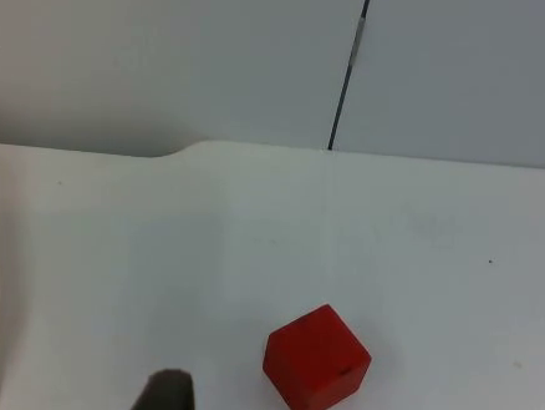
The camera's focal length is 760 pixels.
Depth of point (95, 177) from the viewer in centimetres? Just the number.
65.9
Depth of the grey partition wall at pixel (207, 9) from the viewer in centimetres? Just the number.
58.8
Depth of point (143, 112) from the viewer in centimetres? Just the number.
67.6
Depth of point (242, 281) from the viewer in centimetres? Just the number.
60.0
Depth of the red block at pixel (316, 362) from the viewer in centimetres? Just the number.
50.0
